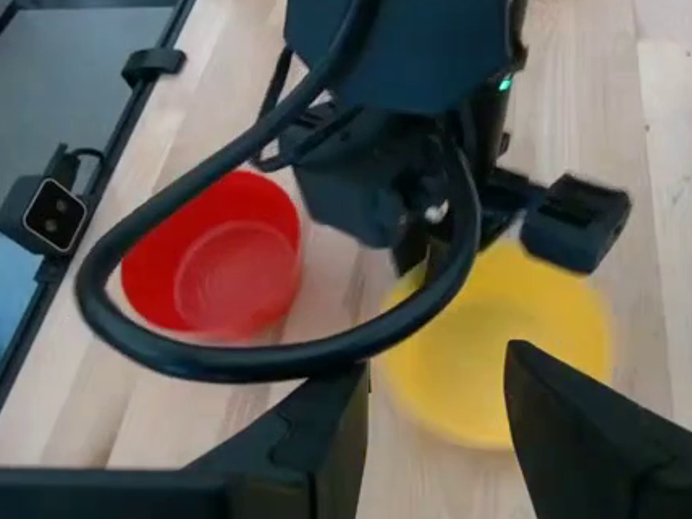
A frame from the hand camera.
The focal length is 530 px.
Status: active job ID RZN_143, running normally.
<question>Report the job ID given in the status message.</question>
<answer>The job ID is RZN_143.</answer>
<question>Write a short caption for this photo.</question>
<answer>Robot arm above two colourful bowls</answer>
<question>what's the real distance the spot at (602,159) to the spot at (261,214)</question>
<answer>24.8 centimeters.</answer>
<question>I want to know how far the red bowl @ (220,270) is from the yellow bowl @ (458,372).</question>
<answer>18.2 centimeters.</answer>
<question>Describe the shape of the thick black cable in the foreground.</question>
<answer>The thick black cable curves around in a wide loop.</answer>
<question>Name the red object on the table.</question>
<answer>The red object is a bowl.</answer>
